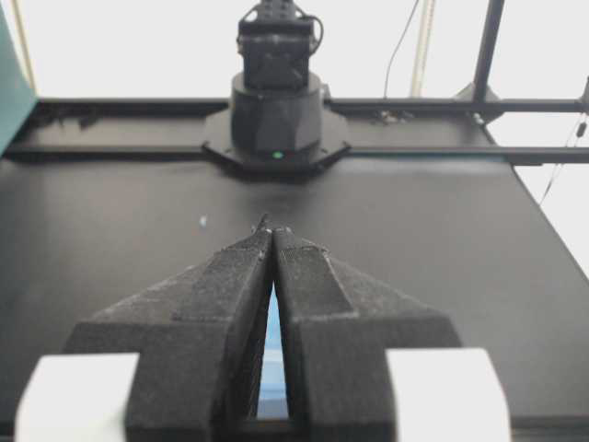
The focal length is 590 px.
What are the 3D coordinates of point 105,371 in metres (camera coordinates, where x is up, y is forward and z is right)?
(-0.023, 0.086, -0.026)

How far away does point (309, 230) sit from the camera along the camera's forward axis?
70.8 centimetres

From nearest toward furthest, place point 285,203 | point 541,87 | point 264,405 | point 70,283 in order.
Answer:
point 264,405, point 70,283, point 285,203, point 541,87

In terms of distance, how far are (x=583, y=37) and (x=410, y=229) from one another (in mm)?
1008

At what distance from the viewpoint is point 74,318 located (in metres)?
0.565

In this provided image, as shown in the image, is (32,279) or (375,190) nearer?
(32,279)

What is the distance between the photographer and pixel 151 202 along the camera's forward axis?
763 millimetres

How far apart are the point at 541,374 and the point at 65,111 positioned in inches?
34.57

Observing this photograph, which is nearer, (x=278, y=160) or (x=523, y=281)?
(x=523, y=281)

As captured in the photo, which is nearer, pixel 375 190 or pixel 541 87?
pixel 375 190

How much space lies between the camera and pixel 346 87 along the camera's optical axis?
1.545 m

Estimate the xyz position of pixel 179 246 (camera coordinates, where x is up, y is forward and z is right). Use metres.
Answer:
(-0.034, 0.675, -0.121)

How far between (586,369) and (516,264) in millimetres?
159

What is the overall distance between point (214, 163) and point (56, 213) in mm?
238

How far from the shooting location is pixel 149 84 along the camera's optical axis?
152.2 cm

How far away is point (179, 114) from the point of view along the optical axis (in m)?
1.037

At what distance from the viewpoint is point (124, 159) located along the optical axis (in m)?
0.874

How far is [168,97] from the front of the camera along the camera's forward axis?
106.6 centimetres

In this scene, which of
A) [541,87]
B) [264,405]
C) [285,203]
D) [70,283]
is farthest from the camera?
[541,87]

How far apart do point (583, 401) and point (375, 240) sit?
0.918ft

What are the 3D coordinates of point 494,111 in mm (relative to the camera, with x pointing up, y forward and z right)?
(190, 1056, 381)

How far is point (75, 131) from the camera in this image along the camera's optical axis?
968 millimetres

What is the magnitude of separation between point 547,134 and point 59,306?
1016mm
